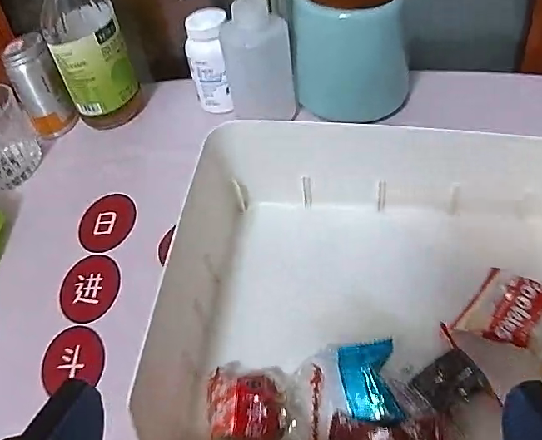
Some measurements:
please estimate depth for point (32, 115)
Roughly 0.511 m from the viewpoint.
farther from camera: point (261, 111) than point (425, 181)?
Yes
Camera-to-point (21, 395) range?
0.350 m or so.
